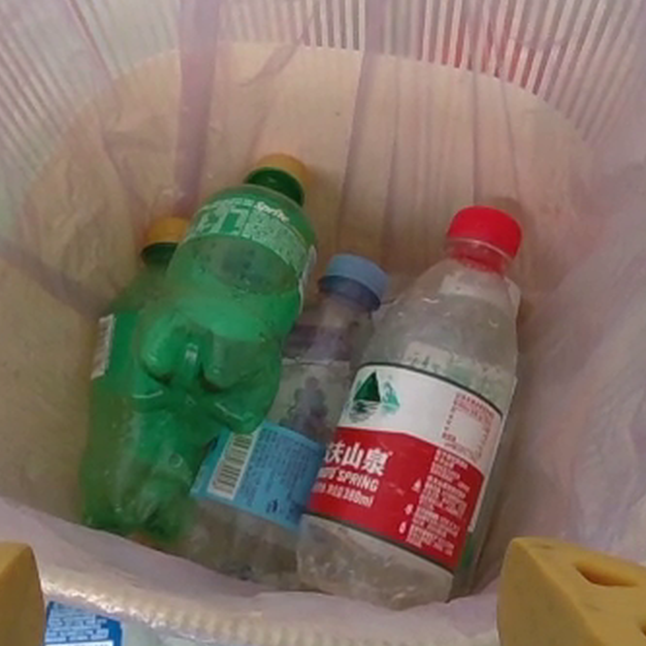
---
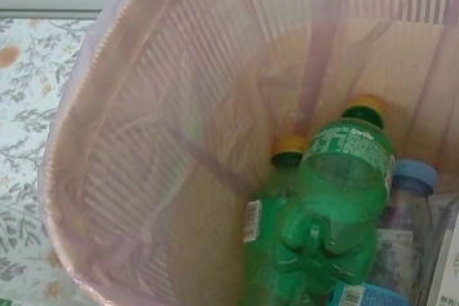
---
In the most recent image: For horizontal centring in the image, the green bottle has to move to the left.
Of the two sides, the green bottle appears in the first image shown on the left.
